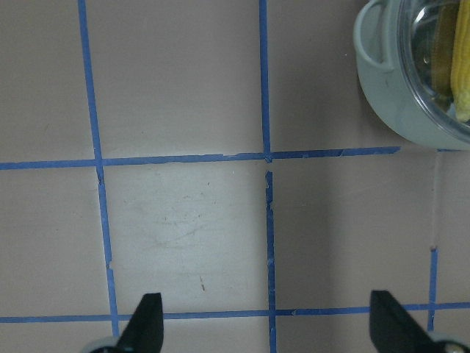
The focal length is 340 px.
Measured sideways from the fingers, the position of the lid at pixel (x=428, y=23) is 213 millimetres to the right.
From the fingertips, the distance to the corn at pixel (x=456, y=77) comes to 372 millimetres.
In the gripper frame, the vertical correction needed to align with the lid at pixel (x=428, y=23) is 211 millimetres up.
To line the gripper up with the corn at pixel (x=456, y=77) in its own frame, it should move 236 millimetres to the right and 145 millimetres up.
